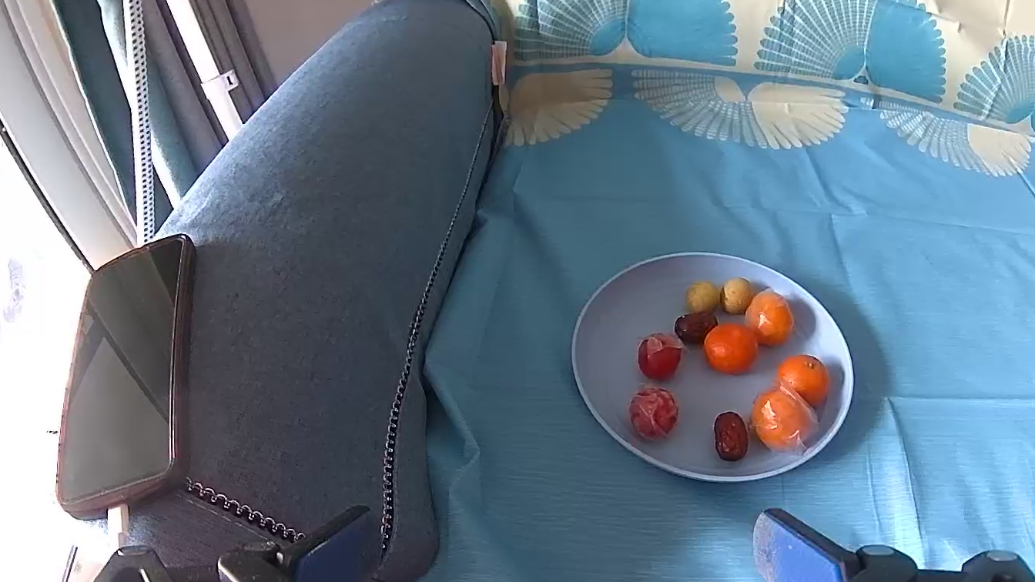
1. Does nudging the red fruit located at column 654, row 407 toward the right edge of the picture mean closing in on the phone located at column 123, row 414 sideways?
No
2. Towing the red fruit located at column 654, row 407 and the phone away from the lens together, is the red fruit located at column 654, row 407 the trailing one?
No
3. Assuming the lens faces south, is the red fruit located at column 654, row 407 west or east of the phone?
West
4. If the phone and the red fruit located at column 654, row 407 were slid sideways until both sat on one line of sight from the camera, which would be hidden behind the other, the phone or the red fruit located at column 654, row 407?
The red fruit
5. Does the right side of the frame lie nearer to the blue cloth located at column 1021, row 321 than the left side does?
Yes
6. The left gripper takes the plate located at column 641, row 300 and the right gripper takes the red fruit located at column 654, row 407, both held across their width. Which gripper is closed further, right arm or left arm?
Right arm
